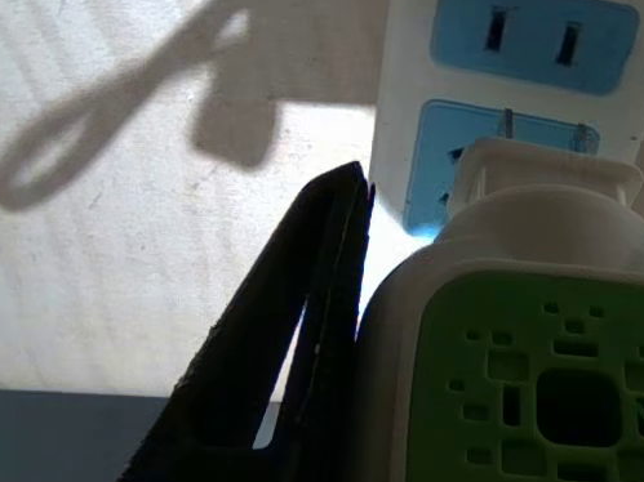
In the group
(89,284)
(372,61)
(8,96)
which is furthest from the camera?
(89,284)

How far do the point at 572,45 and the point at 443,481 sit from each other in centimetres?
9.5

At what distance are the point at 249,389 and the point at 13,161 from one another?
6.56 inches

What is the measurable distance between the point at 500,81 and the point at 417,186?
2.7cm

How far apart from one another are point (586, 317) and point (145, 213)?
16.8 cm

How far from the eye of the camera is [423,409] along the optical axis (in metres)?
0.080

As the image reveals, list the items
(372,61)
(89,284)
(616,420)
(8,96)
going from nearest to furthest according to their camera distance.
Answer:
1. (616,420)
2. (372,61)
3. (8,96)
4. (89,284)

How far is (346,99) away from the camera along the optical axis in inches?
7.68

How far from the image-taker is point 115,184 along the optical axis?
231 millimetres

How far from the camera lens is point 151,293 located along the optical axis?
0.841ft

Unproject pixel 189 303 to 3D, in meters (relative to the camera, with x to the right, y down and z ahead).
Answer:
(-0.037, 0.018, 0.255)

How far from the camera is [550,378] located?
0.266 feet

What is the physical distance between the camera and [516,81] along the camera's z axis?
15.0cm

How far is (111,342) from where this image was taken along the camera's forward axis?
0.908 feet

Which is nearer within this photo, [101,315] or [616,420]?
[616,420]

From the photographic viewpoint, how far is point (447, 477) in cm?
7.6

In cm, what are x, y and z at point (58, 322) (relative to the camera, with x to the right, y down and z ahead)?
(-7.9, 2.5, 27.7)

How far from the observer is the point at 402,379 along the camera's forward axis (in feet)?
0.271

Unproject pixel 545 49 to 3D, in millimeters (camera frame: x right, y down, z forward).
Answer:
(40, -35, 145)

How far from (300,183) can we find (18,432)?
1254mm

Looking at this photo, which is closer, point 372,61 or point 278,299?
point 278,299

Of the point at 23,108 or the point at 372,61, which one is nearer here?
the point at 372,61

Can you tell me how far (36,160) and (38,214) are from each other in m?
0.020
